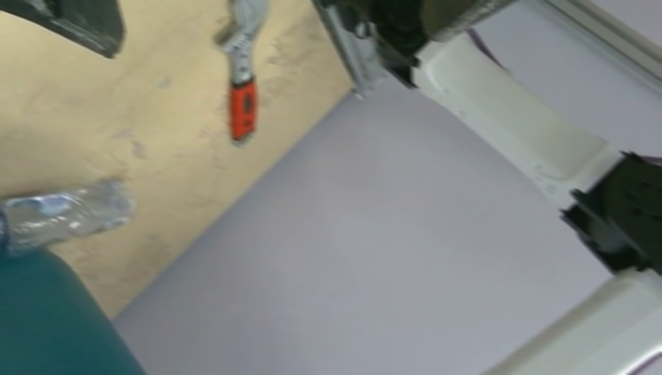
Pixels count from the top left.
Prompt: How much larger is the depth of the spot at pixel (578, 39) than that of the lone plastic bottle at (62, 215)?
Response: 31.6 cm.

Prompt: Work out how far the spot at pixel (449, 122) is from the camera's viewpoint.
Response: 82.5 cm.

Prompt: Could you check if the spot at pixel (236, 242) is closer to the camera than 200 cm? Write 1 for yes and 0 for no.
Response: 1

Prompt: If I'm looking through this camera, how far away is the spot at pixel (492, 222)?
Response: 77.6 cm.

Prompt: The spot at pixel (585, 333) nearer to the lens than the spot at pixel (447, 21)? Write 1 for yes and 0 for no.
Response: 0

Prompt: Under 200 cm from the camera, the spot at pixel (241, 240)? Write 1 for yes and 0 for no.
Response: 1

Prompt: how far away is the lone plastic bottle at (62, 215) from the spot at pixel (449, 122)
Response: 57.2 cm.

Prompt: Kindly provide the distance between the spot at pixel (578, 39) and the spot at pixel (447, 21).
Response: 77.1 cm.

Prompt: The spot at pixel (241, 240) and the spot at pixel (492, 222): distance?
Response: 38.7 cm.

